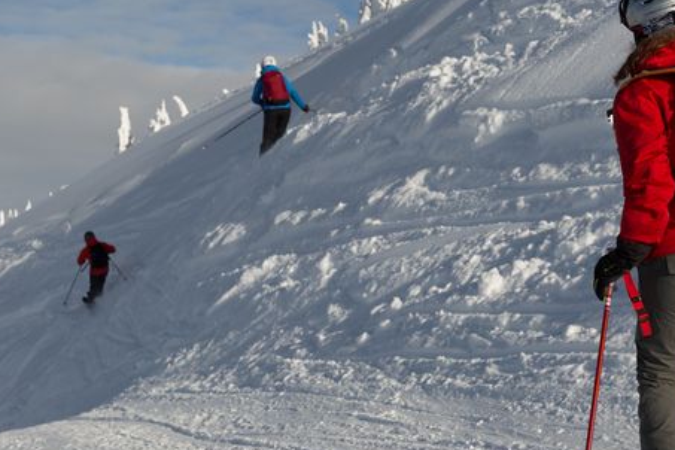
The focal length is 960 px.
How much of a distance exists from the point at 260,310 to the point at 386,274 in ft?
5.85

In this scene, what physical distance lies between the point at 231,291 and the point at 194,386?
269cm

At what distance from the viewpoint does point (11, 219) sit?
27859 millimetres

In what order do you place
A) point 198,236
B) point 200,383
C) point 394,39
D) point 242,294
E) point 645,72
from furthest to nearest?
1. point 394,39
2. point 198,236
3. point 242,294
4. point 200,383
5. point 645,72

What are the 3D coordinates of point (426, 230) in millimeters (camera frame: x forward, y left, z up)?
(11415, -1068, -53)

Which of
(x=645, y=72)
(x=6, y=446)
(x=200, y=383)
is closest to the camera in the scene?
(x=645, y=72)

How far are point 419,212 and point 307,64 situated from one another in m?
20.7

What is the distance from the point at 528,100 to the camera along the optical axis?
12.9 m

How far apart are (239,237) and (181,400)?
16.5 feet

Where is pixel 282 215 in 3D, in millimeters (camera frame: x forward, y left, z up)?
(14168, 784, 158)

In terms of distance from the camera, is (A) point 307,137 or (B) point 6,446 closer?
(B) point 6,446

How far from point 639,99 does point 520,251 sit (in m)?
6.13

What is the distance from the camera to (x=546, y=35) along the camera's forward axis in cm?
1495

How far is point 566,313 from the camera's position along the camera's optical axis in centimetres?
858

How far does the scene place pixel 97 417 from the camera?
9313 millimetres

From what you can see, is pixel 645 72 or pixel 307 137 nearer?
pixel 645 72

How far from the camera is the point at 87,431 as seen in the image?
861 centimetres

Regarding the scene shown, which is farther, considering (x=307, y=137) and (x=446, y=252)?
(x=307, y=137)

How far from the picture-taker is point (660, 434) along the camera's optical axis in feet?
13.5

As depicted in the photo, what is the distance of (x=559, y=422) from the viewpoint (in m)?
6.97

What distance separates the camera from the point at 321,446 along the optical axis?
7247 millimetres

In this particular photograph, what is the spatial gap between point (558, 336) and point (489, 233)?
8.03ft

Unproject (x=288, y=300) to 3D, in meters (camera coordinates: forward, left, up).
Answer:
(11.63, 0.56, -0.87)
